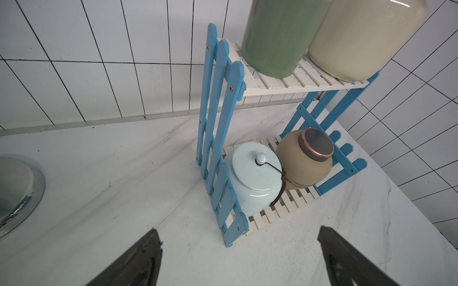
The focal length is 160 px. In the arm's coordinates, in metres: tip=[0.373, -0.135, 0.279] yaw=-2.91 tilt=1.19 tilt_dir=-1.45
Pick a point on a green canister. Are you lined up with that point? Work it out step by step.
Green canister: at (283, 23)
Going straight down, the gripper lands at: (195, 271)
Error right in the picture ~ 0.028 m
Error up in the picture ~ 0.162 m
Picture right, in the arm's axes = (cos(yaw), sin(yaw)) = (cos(-2.91), sin(-2.91)) = (-0.973, -0.230)
Picture up, in the arm's axes = (-sin(yaw), cos(yaw)) = (0.230, -0.973)
Move = error right * picture right + error up * picture up = 0.028 * (-0.973, -0.230) + 0.162 * (0.230, -0.973) = (0.010, -0.164) m
Target = tip + move = (0.373, -0.135) + (0.010, -0.164) = (0.383, -0.299) m
Length of the move = sqrt(0.010**2 + (-0.164)**2) = 0.164 m
Lined up (within 0.02 m)? 0.164 >= 0.02, so no
